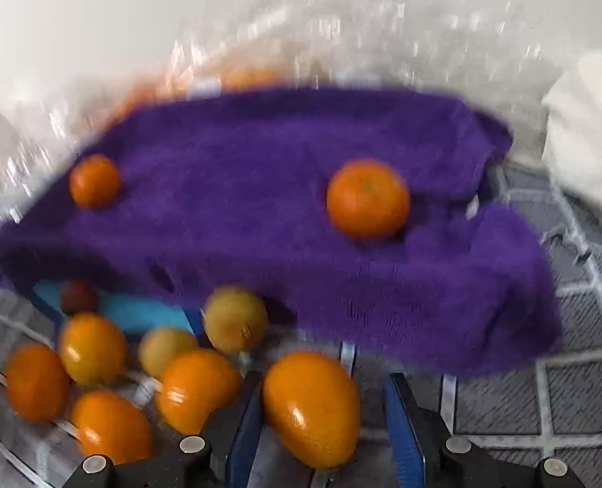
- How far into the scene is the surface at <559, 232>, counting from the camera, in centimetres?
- Its depth is about 15.8cm.
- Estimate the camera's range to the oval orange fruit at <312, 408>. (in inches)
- Roughly 3.5in.
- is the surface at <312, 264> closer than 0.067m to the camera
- No
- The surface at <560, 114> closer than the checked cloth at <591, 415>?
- No
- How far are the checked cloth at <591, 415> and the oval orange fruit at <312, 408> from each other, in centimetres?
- 11.7cm or so.
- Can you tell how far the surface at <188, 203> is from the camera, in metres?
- Somewhere near 0.219m.
